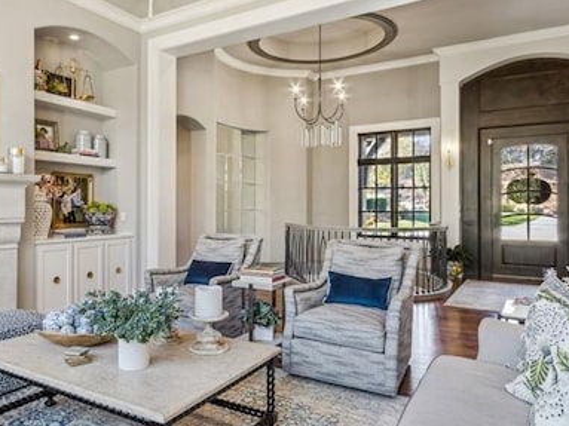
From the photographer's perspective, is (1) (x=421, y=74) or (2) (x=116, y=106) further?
(1) (x=421, y=74)

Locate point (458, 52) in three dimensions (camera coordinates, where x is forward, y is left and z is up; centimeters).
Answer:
(760, -264, 248)

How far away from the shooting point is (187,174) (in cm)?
716

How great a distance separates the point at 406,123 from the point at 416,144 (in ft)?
1.36

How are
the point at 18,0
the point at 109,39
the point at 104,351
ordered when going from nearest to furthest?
the point at 104,351, the point at 18,0, the point at 109,39

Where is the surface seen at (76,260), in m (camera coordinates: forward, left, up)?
(4.65, 2.17, -0.50)

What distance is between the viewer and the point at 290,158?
8.91 meters

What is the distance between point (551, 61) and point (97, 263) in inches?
282

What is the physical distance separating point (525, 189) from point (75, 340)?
24.1 feet

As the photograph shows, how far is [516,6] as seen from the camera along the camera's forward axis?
6122 mm

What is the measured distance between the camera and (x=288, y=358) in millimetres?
3345

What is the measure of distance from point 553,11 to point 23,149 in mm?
6463

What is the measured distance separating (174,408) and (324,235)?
210 inches

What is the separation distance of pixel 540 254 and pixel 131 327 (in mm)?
7290

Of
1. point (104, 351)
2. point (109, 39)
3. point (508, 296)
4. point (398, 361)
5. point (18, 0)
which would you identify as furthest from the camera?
point (508, 296)

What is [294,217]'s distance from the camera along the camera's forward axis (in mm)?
8983

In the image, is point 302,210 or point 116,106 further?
point 302,210

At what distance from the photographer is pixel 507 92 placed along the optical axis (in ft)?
25.8

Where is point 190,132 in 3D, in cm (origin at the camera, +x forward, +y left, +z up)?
(705, 146, 123)

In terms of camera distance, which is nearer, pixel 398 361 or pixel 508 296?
pixel 398 361

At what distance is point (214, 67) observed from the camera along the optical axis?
7.13 m

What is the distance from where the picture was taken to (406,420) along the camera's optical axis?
177 cm

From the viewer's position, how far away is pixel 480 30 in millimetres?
6911
